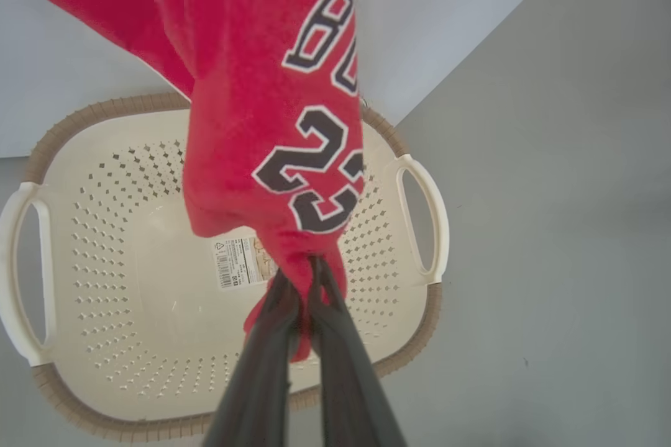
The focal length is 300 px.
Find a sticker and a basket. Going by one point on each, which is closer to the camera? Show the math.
Sticker: at (246, 267), depth ≈ 36.2 cm
Basket: at (133, 361), depth ≈ 26.3 cm
Comparison: 26.3 < 36.2
Answer: basket
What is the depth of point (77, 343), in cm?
20.8
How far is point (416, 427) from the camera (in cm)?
37.6
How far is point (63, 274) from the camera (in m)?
0.212
